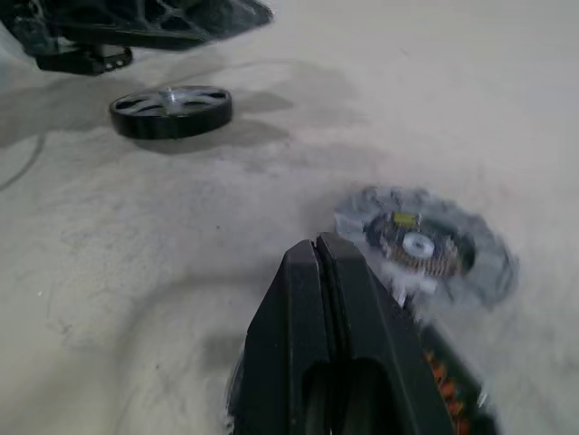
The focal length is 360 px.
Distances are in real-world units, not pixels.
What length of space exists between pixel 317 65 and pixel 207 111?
137mm

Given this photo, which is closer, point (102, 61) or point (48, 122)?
point (102, 61)

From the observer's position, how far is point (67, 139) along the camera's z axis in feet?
0.885

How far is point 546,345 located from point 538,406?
28mm

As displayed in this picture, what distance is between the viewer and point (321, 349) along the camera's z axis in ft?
0.195

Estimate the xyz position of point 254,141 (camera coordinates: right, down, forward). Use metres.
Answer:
(-0.021, -0.053, 0.258)

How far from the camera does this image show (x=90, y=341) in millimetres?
164

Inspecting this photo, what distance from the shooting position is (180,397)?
0.147 metres

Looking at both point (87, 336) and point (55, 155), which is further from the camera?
point (55, 155)

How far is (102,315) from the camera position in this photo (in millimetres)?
173

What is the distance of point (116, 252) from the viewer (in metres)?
0.198

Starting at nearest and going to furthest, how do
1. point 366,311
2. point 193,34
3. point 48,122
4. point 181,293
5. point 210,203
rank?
point 366,311 → point 193,34 → point 181,293 → point 210,203 → point 48,122

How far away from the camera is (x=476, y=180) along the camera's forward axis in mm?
221

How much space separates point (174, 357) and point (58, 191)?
14.6 cm

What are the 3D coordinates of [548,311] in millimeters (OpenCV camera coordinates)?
(122, 44, 163)

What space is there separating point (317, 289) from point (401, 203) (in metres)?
0.132

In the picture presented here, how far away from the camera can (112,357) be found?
0.159 m

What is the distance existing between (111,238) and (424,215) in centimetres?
17.2

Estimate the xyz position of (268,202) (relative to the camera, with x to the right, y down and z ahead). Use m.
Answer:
(-0.010, -0.008, 0.217)

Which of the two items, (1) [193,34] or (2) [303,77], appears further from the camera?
(2) [303,77]

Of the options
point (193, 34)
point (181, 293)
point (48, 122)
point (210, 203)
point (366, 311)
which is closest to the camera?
point (366, 311)

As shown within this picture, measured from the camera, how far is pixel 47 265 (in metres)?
0.194

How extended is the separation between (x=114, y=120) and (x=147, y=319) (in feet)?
0.493
